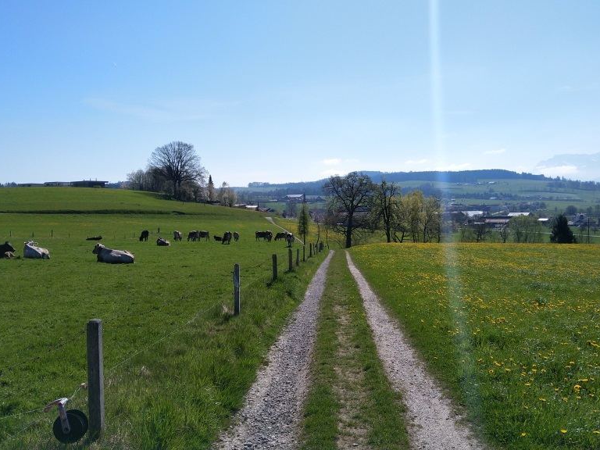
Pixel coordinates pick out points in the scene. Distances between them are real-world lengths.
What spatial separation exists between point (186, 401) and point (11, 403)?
377 centimetres

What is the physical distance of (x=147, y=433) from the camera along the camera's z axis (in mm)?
5989

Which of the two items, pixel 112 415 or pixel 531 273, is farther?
pixel 531 273

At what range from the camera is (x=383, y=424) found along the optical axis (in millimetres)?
6785

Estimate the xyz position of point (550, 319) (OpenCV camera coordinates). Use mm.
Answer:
(7761, 2921, 13060)

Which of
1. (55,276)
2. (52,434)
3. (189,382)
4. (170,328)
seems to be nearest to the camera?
(52,434)

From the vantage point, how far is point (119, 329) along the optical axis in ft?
43.0

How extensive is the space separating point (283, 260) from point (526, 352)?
25708 mm

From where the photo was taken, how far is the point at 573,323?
12.5m

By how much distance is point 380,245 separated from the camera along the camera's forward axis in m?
57.8

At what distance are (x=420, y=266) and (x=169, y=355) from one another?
78.2 ft

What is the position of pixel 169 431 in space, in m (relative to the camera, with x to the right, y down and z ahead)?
(-1.90, 3.03, 6.24)

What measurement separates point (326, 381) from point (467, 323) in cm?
607

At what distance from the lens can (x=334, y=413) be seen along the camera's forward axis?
7.19 metres

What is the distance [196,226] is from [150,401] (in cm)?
7321

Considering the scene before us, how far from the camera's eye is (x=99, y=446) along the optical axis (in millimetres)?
5682

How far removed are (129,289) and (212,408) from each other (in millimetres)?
14500

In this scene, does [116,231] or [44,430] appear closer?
[44,430]

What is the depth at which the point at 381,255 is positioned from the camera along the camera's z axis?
4185 centimetres

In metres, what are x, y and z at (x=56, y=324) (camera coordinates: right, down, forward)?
(-7.74, 3.18, 13.60)

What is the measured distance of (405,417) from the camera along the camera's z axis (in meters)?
7.04

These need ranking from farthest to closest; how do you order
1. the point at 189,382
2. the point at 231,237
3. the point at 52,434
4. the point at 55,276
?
the point at 231,237 > the point at 55,276 > the point at 189,382 > the point at 52,434

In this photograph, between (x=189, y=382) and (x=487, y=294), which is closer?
(x=189, y=382)
